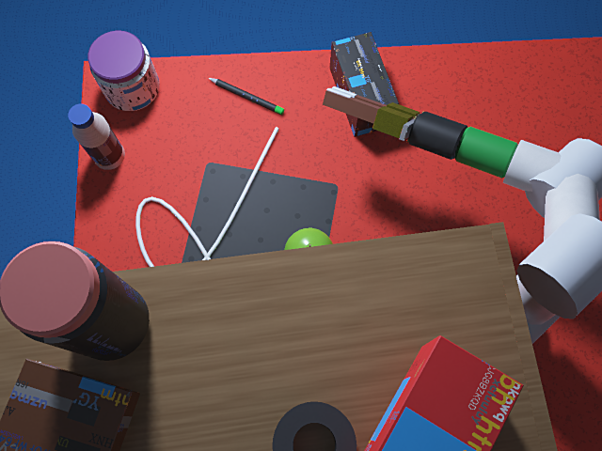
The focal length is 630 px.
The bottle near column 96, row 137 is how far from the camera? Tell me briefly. 33.7 inches from the camera.
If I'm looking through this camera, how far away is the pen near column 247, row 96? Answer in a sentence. It's 38.3 inches away.
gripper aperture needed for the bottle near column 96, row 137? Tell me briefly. Just about 1.7 inches.
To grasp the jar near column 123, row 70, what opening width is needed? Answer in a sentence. I'd estimate 3.2 inches.
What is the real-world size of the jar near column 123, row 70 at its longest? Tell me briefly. Maybe 4.6 inches.
